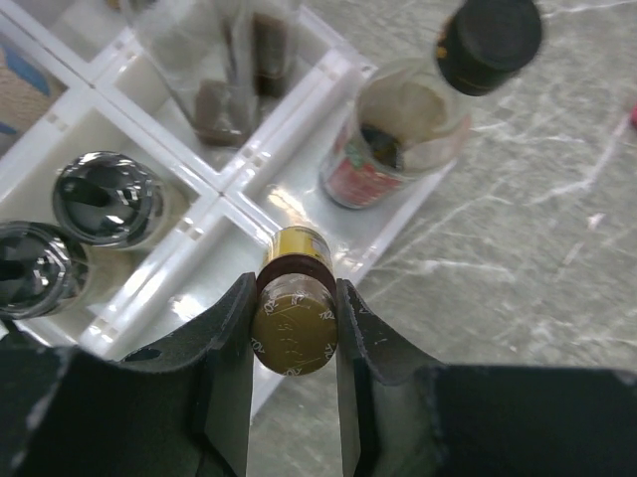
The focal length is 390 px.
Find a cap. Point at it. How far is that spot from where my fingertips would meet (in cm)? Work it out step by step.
Where the fingertips would meet: pixel (301, 287), depth ≈ 14.9 cm
Cap: pixel (492, 37), depth ≈ 12.7 cm
Forward = object depth - fingertip depth = 12.7 - 14.9 = -2.2 cm
Right of the fingertips ≈ 6.4 cm
Down from the fingertips ≈ -8.5 cm
Straight-line distance = √(forward² + right² + down²) = √((-2.2)² + 6.4² + (-8.5)²) = 10.9 cm
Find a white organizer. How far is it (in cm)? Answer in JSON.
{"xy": [115, 106], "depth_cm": 27.9}
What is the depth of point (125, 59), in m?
0.281
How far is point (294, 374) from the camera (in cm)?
4.0
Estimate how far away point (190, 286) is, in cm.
35.4
